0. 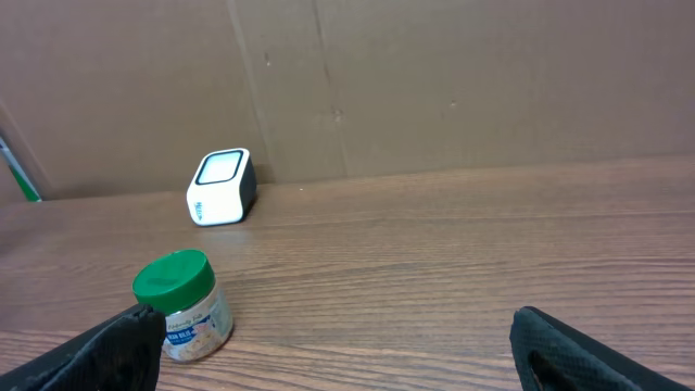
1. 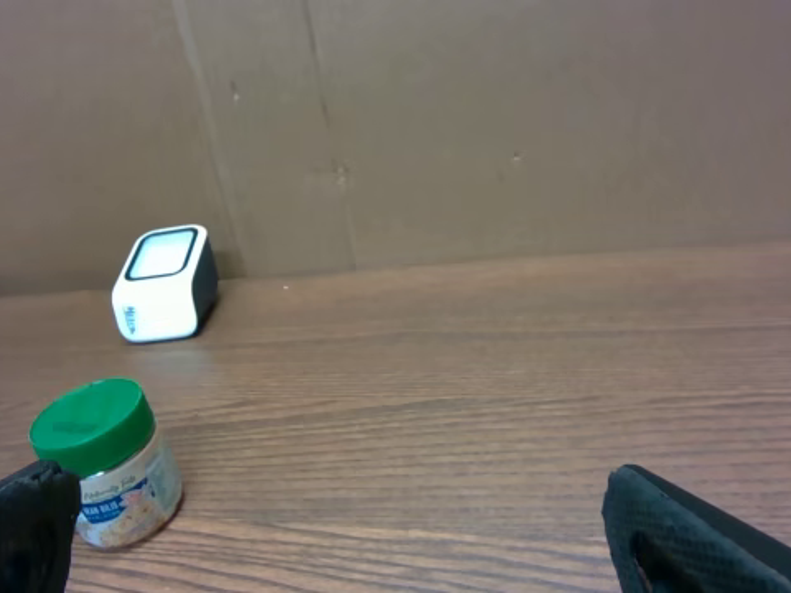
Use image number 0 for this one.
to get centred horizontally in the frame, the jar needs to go right.
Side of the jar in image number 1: left.
